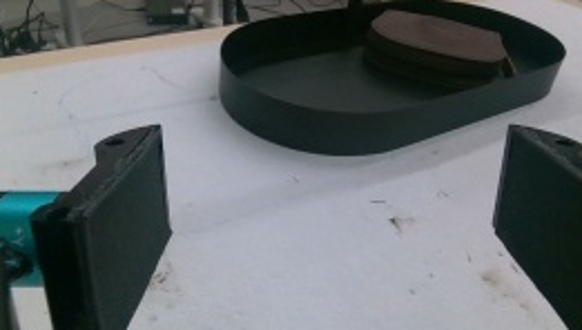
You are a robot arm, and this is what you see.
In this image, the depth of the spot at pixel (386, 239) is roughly 24 cm.
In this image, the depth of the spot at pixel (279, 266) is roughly 22 cm.
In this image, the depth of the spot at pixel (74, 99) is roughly 32 cm.
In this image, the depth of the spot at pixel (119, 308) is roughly 8 cm.
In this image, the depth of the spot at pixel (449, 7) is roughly 47 cm.
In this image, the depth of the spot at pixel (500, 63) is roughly 37 cm.
